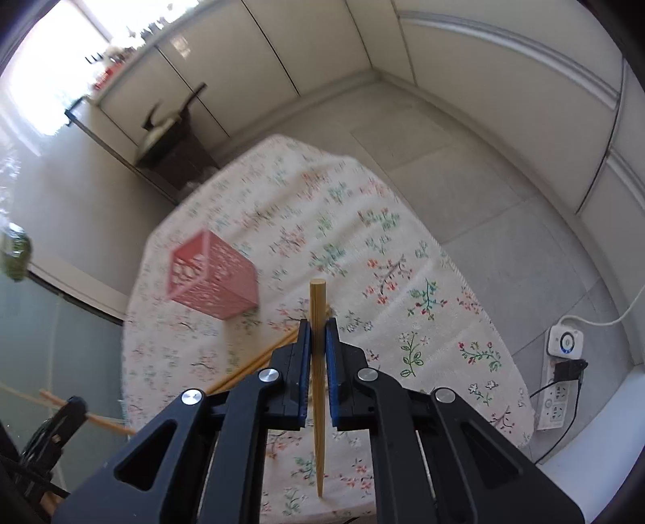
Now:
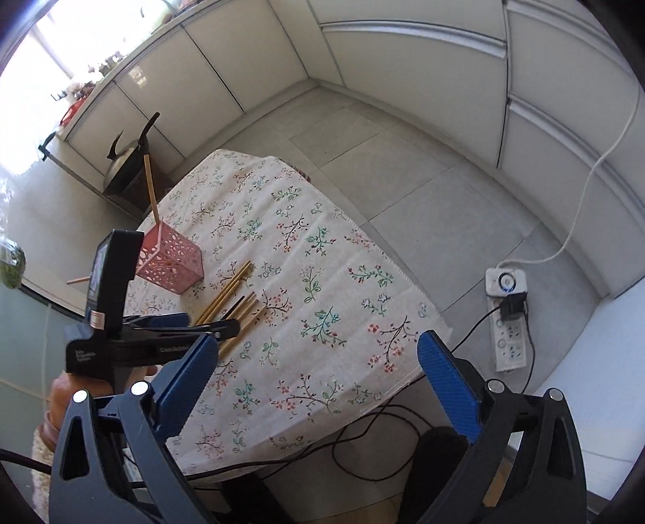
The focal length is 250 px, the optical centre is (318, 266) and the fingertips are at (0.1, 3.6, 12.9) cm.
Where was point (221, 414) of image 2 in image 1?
[274, 477]
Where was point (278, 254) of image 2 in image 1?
[370, 305]
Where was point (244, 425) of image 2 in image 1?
[303, 493]
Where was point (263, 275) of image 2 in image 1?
[346, 328]
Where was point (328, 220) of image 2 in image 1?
[436, 270]
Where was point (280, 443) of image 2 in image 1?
[343, 516]
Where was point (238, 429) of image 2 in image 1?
[294, 495]
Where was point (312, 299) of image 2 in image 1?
[410, 374]
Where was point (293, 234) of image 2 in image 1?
[391, 280]
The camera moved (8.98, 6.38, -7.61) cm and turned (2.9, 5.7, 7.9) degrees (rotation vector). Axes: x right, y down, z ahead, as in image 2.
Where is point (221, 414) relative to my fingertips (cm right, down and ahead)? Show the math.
Match in image 1: (274, 477)
Lens distortion: too large to triangulate
Depth ≈ 26.3 cm
Right of the camera ≈ -12.5 cm
Down from the camera ≈ 19.0 cm
From the fingertips = (right, down, depth) - fingertips = (-12.5, 19.0, 26.3) - (0.1, 3.6, 12.9) = (-12.6, 15.4, 13.4) cm
Is that point where the fingertips would close? no
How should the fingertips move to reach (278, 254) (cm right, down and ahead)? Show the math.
Match in image 1: (370, 305)
Lens distortion: small
With the camera's turn undone = (370, 305) rotated by (-2.9, -5.7, -7.9) degrees = (351, 311)
Parallax in x = 351 - 278 = 73 px
Pixels from centre = 351 - 318 = 33 px
Depth = (focal length * move right - pixels from centre * move ahead) / parallax = (250 * 8.98 - 33 * (-7.61)) / 73 = (2245 - (-251.13)) / 73 = 2496.13 / 73 = 34.2 cm
Right of the camera = (x - centre x) * depth / focal length = (278 - 318) * 34.2 / 250 = -5.5 cm
Down from the camera = (y - centre y) * depth / focal length = (254 - 266) * 34.2 / 250 = -1.6 cm
From the fingertips = (right, down, depth) - fingertips = (-5.5, -1.6, 34.2) - (0.1, 3.6, 12.9) = (-5.6, -5.2, 21.3) cm
Is that point where the fingertips would close? no
